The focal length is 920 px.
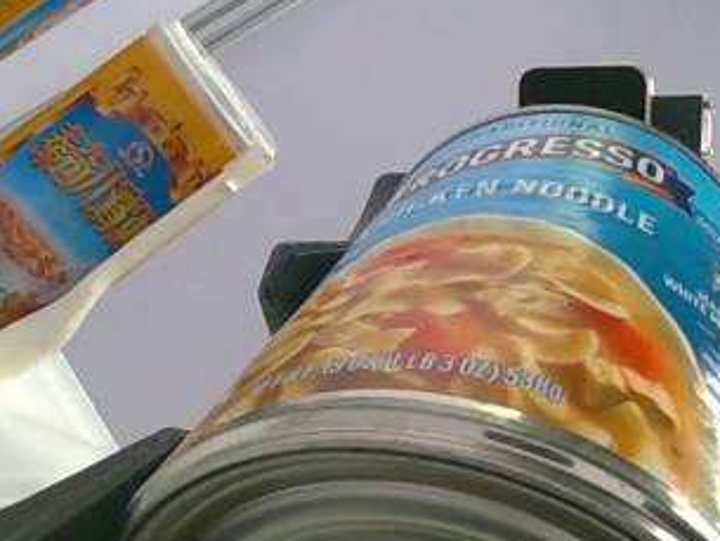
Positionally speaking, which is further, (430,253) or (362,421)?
(430,253)

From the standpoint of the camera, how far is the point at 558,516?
0.084 meters

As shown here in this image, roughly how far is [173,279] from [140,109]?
59.9 cm

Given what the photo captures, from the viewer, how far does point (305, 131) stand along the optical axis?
3.050 ft

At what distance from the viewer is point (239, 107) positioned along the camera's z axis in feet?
1.211

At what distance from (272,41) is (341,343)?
2.879 ft

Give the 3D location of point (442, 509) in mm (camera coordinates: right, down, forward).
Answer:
(8, 23, 87)

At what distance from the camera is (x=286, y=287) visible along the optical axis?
0.168 meters

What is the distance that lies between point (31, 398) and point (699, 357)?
337 mm

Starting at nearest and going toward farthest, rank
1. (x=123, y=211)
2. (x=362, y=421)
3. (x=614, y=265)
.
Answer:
(x=362, y=421)
(x=614, y=265)
(x=123, y=211)

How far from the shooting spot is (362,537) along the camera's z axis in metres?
0.092

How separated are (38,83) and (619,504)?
35.47 inches

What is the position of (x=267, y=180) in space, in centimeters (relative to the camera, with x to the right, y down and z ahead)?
(-8.6, -8.6, 92.8)

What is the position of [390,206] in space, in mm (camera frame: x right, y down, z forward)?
(6, -10, 155)

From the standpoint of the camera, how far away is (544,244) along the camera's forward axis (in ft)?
0.394

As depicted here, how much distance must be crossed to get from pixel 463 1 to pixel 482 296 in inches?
34.21

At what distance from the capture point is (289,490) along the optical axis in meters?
0.092

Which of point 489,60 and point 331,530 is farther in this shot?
point 489,60

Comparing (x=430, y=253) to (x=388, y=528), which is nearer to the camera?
(x=388, y=528)

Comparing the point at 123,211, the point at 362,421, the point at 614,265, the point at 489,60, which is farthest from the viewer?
the point at 489,60

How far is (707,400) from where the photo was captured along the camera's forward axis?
0.105 m

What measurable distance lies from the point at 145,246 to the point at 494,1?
2.174 feet

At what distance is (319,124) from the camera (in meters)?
0.929
